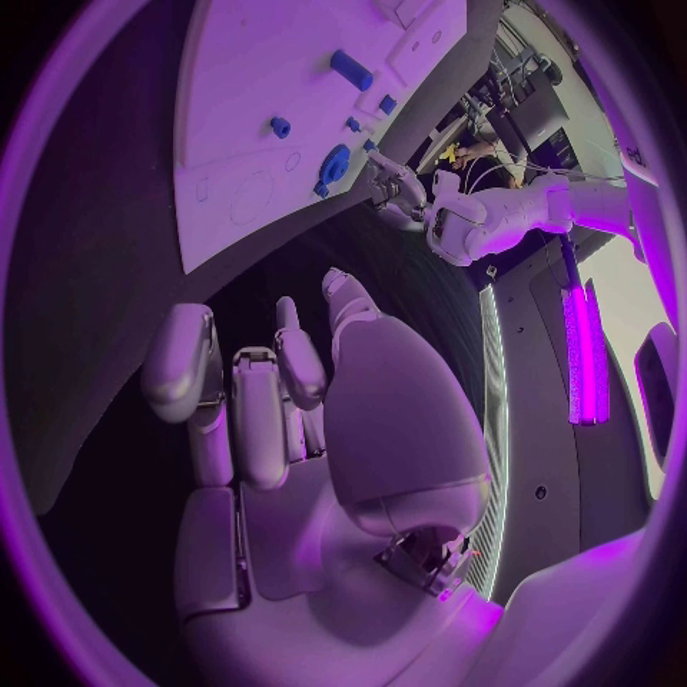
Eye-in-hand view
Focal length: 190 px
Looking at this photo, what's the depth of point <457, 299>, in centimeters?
183.0 centimeters.

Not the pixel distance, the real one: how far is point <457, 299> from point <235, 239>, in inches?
85.2 inches.

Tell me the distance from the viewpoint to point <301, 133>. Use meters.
0.156 meters.

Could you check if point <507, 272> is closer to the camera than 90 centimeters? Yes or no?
No.

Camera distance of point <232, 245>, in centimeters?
23.4 centimeters.

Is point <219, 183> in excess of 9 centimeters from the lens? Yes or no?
Yes.

